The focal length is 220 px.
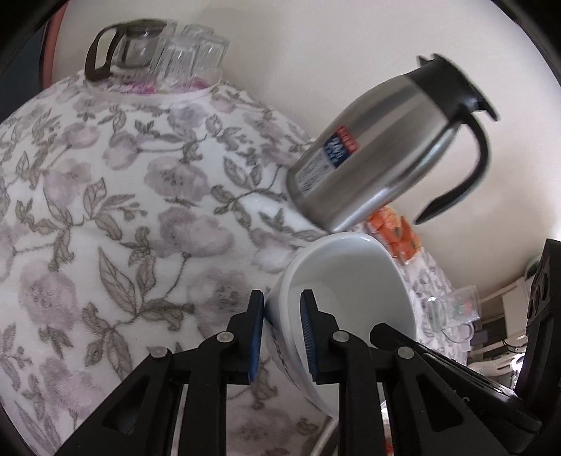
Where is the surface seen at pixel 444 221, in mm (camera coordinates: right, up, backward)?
(435, 51, -444)

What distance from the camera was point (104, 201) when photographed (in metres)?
0.150

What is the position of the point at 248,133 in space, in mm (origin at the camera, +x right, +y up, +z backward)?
(-48, 165, -299)

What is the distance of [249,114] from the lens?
327 mm

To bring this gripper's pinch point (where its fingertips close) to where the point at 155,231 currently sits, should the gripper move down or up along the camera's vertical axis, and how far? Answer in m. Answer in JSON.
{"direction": "up", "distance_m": 0.043}

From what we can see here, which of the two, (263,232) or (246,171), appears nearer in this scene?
(263,232)

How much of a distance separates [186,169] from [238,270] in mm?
127

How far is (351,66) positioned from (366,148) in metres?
0.254

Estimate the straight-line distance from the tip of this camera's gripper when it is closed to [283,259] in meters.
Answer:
0.096

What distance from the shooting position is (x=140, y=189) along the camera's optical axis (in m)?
0.177

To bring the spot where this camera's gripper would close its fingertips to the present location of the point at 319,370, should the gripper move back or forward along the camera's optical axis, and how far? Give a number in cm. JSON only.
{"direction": "back", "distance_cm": 6.7}

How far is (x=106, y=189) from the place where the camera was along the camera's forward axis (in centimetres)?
15.5

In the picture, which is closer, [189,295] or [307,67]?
[189,295]

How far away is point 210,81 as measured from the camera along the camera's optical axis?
301 mm

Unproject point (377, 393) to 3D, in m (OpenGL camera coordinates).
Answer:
(0.029, -0.046, -0.048)

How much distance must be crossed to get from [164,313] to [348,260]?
14.9 cm

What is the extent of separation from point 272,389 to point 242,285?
0.103 meters

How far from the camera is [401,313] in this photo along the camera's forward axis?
0.455ft

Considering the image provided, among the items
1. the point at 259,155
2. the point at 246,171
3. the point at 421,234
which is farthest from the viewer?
the point at 421,234

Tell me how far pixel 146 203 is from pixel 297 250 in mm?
163

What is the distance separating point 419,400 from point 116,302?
193mm

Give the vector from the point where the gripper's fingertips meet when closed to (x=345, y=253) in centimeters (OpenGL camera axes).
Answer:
(4.7, 2.6, -1.7)

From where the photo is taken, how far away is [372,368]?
0.059 meters

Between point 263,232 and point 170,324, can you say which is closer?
point 170,324

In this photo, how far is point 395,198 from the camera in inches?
9.43

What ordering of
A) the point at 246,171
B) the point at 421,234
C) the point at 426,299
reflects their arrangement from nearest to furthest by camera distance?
the point at 246,171 < the point at 426,299 < the point at 421,234

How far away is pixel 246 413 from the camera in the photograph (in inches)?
5.55
